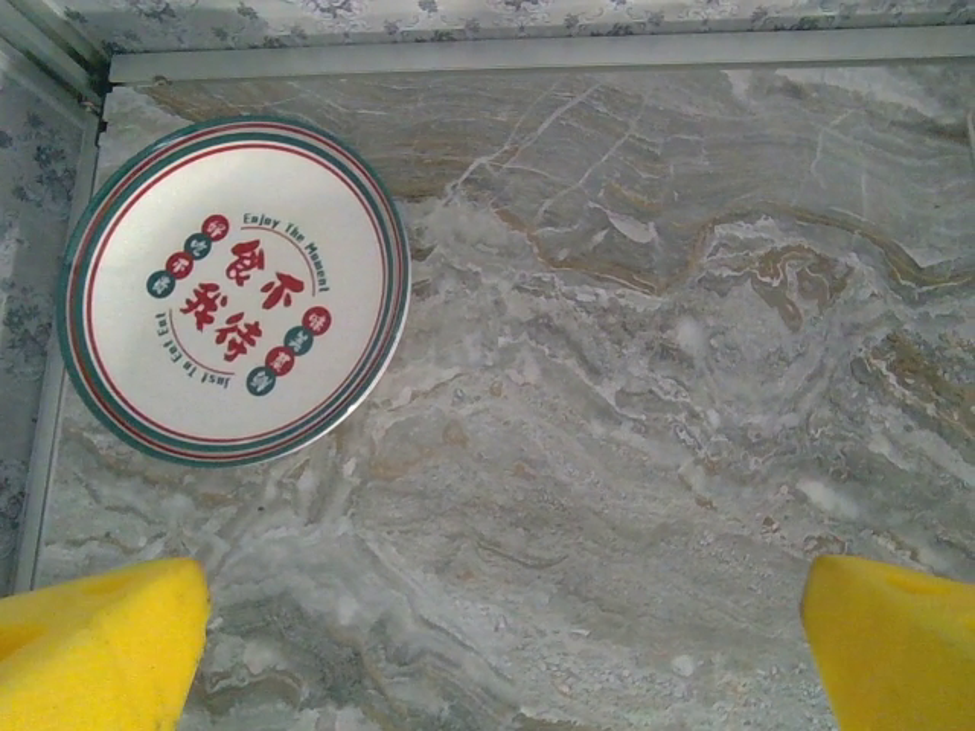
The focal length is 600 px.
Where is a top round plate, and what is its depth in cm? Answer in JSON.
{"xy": [235, 280], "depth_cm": 33.8}
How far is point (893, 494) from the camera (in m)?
0.308
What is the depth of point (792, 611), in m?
0.301
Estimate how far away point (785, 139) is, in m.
0.347
